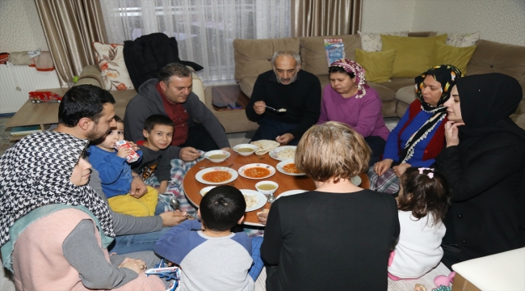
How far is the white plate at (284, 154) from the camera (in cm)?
282.3
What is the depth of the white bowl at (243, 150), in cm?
285.6
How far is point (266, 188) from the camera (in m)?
2.282
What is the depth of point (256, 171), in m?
2.566
